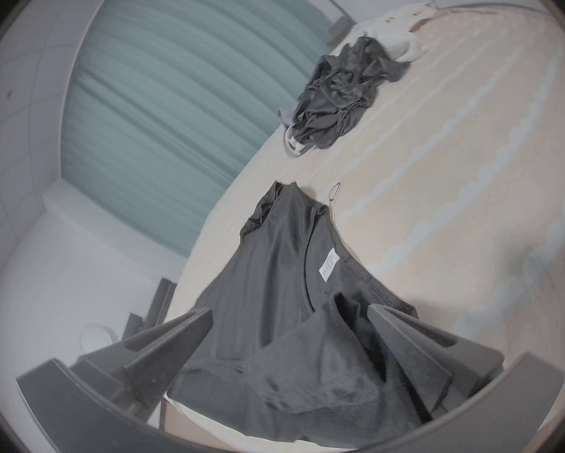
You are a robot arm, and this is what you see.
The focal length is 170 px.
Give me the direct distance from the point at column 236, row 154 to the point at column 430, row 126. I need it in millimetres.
Approx. 1673 mm
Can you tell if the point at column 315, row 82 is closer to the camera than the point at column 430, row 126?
Nope
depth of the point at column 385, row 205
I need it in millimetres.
Approx. 161 mm
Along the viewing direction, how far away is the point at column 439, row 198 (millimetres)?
Approx. 114 mm
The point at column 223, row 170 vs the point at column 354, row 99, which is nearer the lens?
The point at column 354, row 99
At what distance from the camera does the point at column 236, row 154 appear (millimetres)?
Approx. 1580 mm
